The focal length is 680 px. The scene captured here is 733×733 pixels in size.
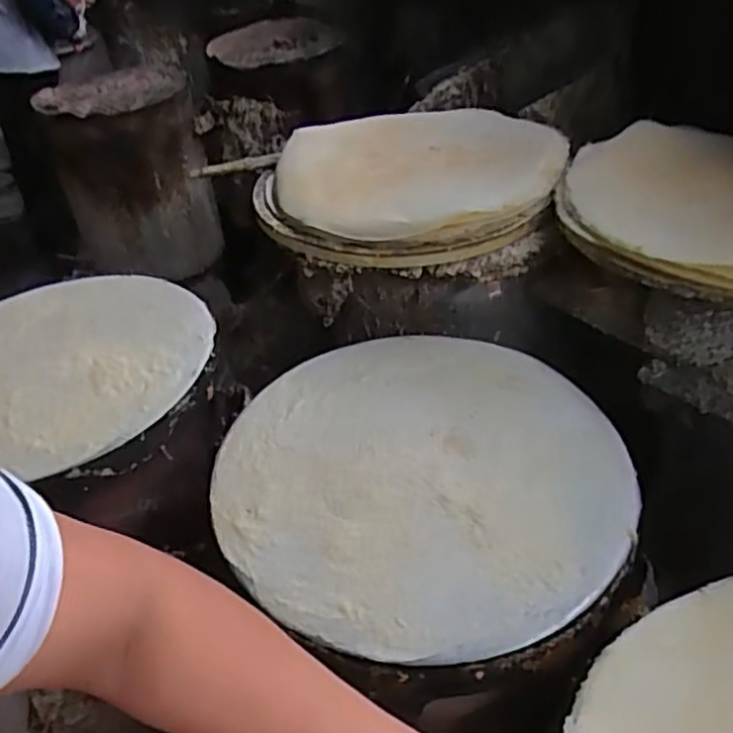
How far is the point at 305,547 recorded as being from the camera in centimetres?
55.8

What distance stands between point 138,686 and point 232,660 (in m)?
0.049

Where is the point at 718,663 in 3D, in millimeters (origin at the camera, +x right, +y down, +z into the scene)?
(233, 196, 451)

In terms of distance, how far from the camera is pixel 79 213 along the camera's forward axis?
1.761 meters

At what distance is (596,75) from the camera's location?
1106mm

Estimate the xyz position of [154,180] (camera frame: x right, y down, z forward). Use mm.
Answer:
(-508, -444, 1632)

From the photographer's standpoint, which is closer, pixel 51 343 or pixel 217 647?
pixel 217 647

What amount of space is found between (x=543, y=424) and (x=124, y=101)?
1.406m

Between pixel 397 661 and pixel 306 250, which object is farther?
pixel 306 250

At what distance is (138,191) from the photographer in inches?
64.31

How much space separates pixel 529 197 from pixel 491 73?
687mm

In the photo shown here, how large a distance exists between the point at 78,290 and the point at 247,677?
27.41 inches

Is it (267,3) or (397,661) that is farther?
(267,3)

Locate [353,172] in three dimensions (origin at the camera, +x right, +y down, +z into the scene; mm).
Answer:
(-18, -257, 906)

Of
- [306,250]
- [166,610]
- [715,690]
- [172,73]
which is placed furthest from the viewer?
[172,73]

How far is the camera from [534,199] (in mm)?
789

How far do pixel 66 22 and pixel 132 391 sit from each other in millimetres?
1814

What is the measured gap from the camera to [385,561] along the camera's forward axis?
54.4 cm

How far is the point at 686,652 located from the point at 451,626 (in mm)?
159

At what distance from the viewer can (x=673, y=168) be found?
0.756 m

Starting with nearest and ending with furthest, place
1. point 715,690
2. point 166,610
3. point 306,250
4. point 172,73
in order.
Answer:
point 166,610, point 715,690, point 306,250, point 172,73

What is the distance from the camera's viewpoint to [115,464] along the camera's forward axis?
67.9 centimetres

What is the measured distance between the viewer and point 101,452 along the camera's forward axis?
68.0cm
